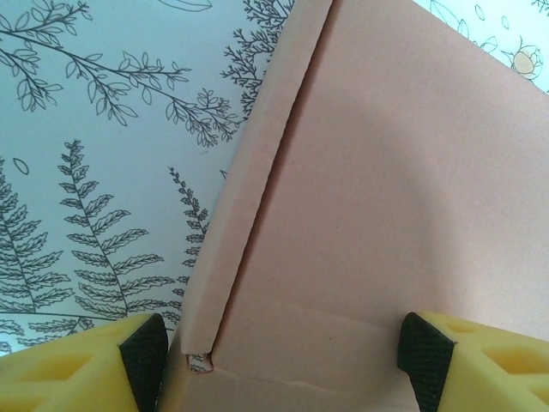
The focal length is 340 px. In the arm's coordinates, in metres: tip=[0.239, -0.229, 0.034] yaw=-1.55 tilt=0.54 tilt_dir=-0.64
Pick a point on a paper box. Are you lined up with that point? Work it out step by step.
Paper box: at (383, 196)
Going straight down, the gripper lands at: (283, 328)
Offset right in the picture ~ 0.022 m
Offset up in the picture ~ 0.037 m
Picture right, in the arm's axes = (cos(yaw), sin(yaw)) = (cos(-1.55), sin(-1.55)) = (0.021, -1.000)
Picture up, in the arm's axes = (-sin(yaw), cos(yaw)) = (1.000, 0.021)
Move = offset right * picture right + offset up * picture up = 0.022 * (0.021, -1.000) + 0.037 * (1.000, 0.021) = (0.037, -0.021) m
Target = tip + move = (0.239, -0.229) + (0.037, -0.021) = (0.276, -0.250) m
Length of the move = sqrt(0.037**2 + (-0.021)**2) = 0.043 m
Lined up (within 0.02 m)? 0.043 >= 0.02, so no
